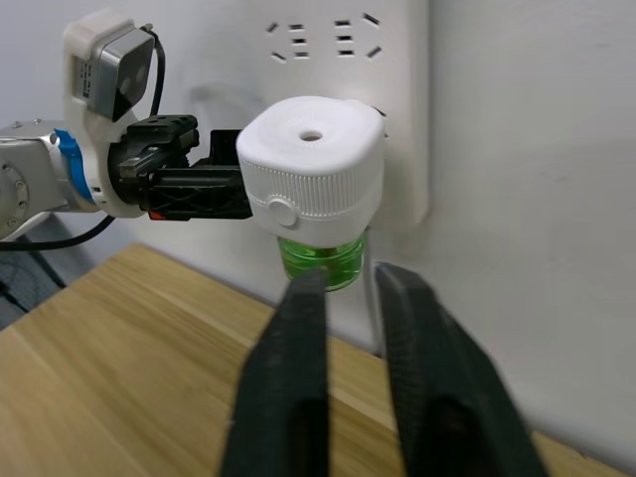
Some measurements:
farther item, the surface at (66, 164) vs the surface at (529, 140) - the surface at (66, 164)
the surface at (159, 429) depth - 35.3 cm
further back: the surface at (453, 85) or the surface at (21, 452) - the surface at (21, 452)
